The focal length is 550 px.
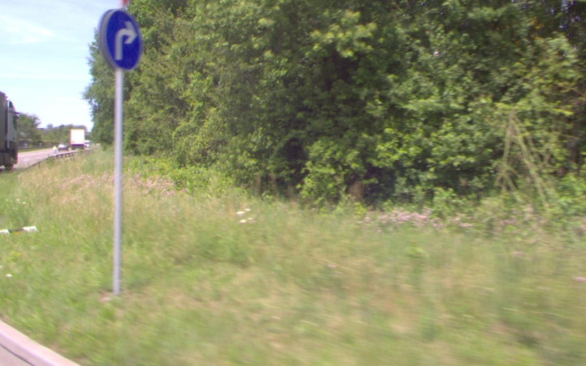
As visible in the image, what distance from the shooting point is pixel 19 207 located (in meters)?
11.4

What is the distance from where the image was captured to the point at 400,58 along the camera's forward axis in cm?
1212

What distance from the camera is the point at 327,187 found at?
11921 millimetres

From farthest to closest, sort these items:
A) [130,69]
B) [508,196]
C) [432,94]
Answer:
[432,94], [508,196], [130,69]

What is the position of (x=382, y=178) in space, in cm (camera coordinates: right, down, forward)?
(198, -12, 1205)

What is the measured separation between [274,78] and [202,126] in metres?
7.01

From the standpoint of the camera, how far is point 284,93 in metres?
12.7

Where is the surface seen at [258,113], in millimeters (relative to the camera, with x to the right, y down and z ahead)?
(-909, -1741, 14097)

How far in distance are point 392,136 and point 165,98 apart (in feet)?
47.9

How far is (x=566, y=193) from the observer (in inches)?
400

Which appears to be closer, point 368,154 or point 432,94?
point 432,94

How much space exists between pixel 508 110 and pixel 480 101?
0.62 m

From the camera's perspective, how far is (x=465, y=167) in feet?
35.7

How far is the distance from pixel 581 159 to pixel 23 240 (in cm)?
1059

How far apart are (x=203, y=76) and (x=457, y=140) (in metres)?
13.1

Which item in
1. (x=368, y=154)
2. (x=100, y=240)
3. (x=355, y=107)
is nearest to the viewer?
(x=100, y=240)

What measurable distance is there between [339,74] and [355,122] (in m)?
1.85

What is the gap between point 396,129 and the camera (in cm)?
1164

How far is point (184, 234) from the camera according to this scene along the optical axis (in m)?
7.66

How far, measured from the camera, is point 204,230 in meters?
7.81

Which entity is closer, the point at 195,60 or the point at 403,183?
the point at 403,183

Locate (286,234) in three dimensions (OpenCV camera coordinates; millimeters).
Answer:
(-95, 693, 7735)

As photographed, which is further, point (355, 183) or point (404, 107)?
point (355, 183)
